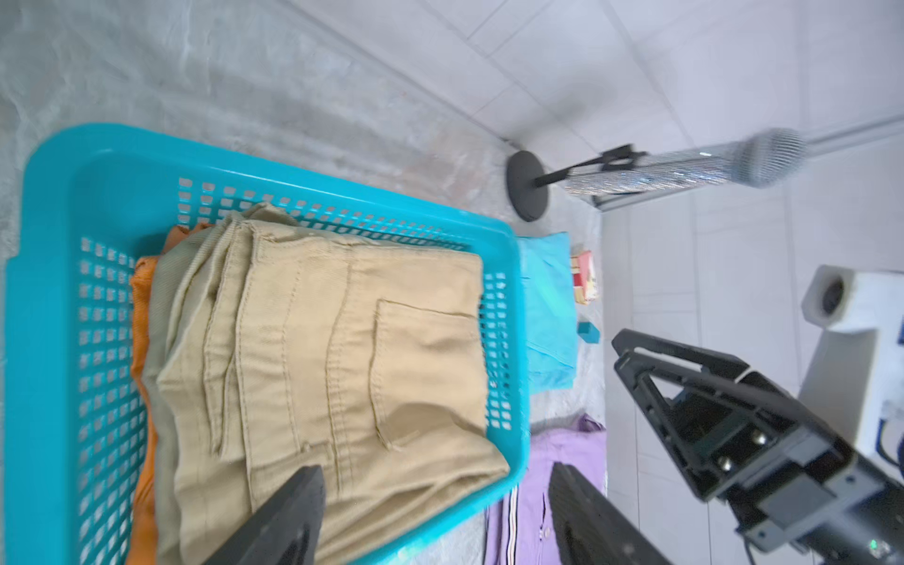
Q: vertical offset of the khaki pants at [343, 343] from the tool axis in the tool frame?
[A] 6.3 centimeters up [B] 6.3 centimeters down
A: B
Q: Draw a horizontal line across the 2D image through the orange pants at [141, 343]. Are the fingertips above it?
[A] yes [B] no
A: B
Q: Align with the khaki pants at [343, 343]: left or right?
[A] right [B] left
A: B
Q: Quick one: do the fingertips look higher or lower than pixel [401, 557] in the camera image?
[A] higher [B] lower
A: A
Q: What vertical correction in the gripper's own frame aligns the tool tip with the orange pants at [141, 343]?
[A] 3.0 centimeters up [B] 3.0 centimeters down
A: B
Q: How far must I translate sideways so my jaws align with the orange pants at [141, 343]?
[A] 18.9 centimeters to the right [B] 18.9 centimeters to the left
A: B
